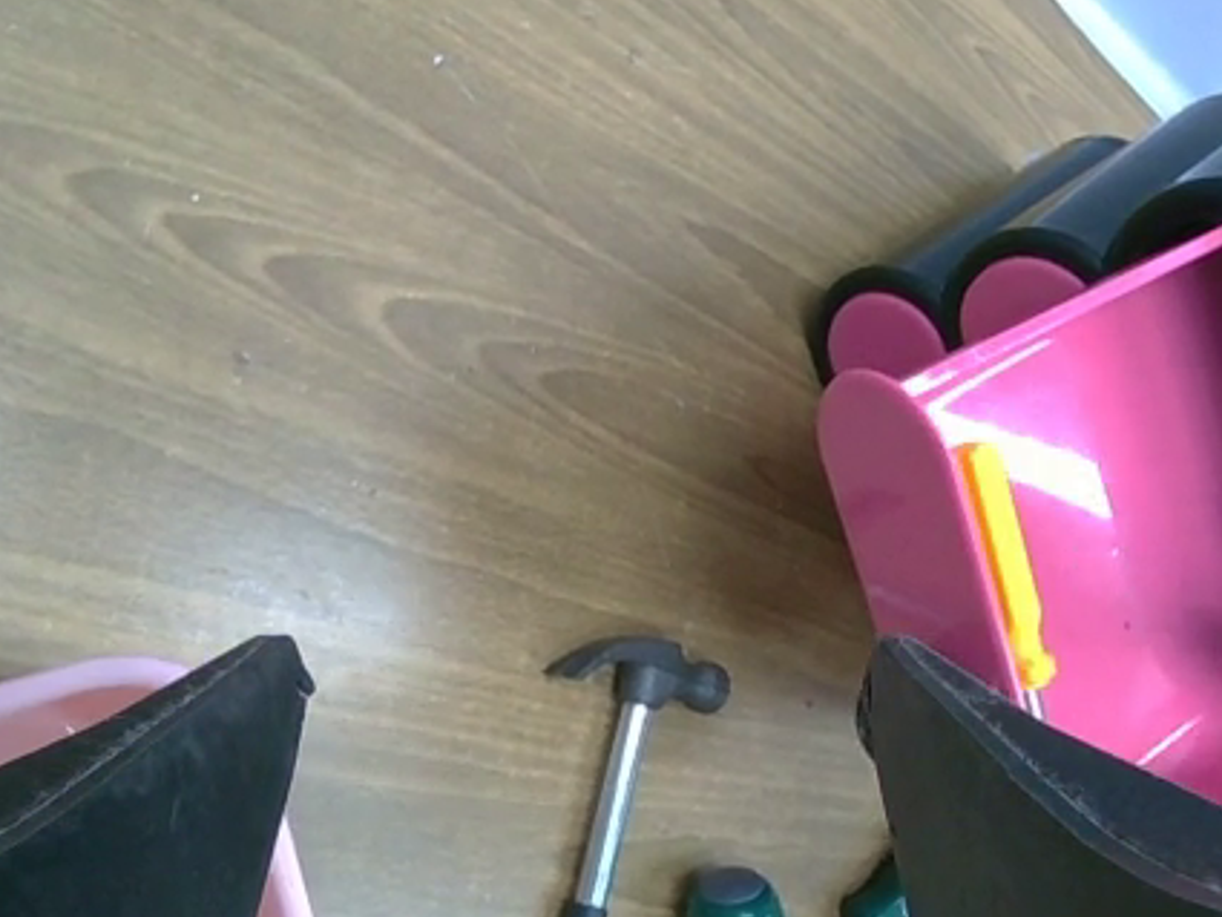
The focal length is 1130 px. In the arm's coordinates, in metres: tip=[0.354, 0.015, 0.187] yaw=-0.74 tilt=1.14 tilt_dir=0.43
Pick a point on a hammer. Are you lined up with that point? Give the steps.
Hammer: at (654, 676)
Spot straight below the gripper: (158, 656)
Error right in the image ~ 0.149 m
Error up in the image ~ -0.006 m
Image right, in the arm's axes = (cos(yaw), sin(yaw)) = (cos(-0.74), sin(-0.74)) = (0.738, -0.674)
Image up, in the arm's axes = (-sin(yaw), cos(yaw)) = (0.674, 0.738)
Move = error right * image right + error up * image up = 0.149 * (0.738, -0.674) + (-0.006) * (0.674, 0.738) = (0.106, -0.105) m
New position = tip + move = (0.354, 0.015) + (0.106, -0.105) = (0.460, -0.090) m
Distance to move = sqrt(0.106**2 + (-0.105)**2) = 0.149 m
Lined up (within 0.02 m)? 0.149 >= 0.02, so no
